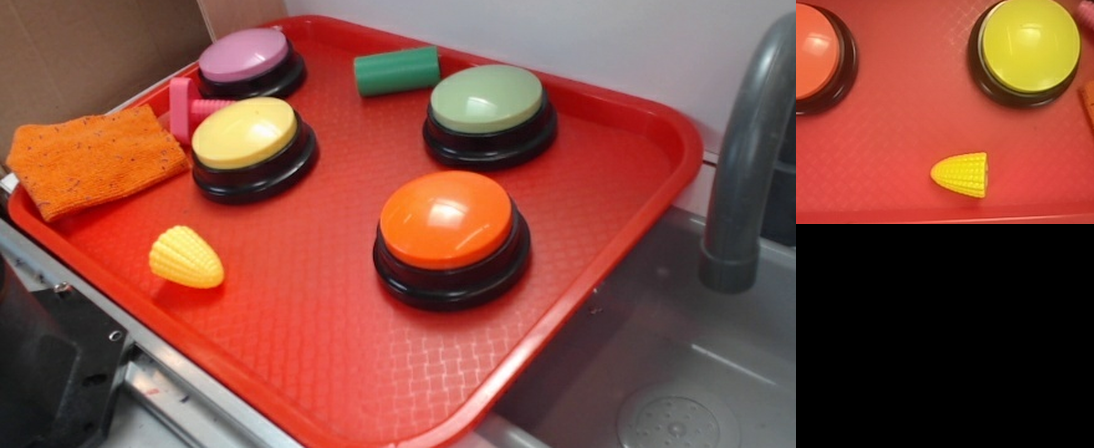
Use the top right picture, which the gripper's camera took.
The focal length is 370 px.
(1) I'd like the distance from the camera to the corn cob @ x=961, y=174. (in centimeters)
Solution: About 26.8 centimeters.
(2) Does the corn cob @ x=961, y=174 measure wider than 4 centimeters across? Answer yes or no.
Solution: No
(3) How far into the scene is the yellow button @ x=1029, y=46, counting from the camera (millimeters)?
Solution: Somewhere near 261 millimeters.
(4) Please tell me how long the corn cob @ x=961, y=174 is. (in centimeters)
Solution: I make the corn cob @ x=961, y=174 about 4.2 centimeters.
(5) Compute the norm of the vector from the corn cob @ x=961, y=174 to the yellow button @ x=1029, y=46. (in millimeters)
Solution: About 104 millimeters apart.
